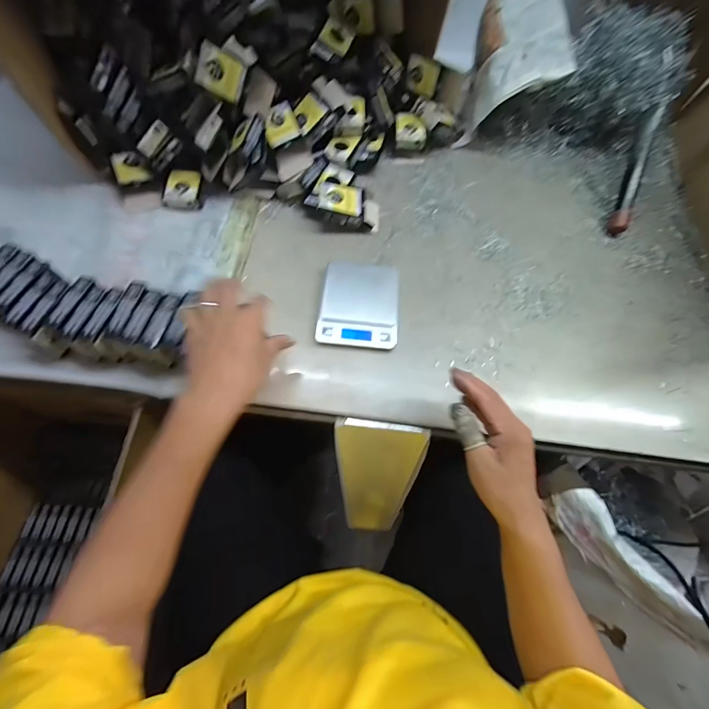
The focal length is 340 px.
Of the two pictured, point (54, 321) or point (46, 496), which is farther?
point (46, 496)

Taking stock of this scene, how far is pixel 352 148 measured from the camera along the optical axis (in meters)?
0.55

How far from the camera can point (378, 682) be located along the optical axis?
25.6 cm

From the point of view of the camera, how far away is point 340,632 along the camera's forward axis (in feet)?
1.04

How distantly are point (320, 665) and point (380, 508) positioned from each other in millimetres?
211

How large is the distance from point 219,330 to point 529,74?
2.026ft

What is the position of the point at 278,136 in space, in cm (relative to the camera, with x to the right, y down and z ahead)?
(-11.4, -32.6, 50.9)

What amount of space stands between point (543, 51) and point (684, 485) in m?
0.82

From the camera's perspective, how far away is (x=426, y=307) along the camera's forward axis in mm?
487

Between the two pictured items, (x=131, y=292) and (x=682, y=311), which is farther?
(x=682, y=311)

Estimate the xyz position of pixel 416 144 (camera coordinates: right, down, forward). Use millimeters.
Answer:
(105, -358, 579)

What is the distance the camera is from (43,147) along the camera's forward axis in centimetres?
56.1

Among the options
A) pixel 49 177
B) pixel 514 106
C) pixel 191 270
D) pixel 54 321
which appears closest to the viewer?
pixel 54 321

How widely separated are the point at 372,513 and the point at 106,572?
0.30 meters

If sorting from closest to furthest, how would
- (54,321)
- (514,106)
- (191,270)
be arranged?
(54,321) < (191,270) < (514,106)

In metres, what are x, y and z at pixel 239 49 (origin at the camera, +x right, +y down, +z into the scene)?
(-0.162, -0.431, 0.480)

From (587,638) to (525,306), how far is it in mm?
382

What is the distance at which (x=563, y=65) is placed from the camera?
0.53m

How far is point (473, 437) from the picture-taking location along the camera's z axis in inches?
12.59

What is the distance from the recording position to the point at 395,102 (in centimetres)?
60.4

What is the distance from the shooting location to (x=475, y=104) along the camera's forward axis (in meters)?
0.59

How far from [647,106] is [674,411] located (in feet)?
1.62

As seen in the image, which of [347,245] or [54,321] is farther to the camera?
[347,245]
